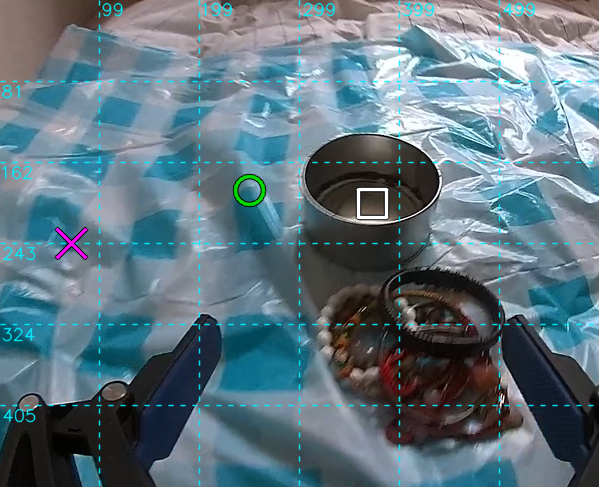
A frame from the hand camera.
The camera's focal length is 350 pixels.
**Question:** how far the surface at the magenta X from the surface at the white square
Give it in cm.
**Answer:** About 26.8 cm, straight-line.

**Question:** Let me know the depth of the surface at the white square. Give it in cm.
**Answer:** Roughly 27.8 cm from the viewpoint.

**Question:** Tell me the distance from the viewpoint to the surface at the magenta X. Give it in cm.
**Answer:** It's about 26.7 cm away.

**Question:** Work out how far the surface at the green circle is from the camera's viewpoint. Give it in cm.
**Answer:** 28.5 cm from the camera.

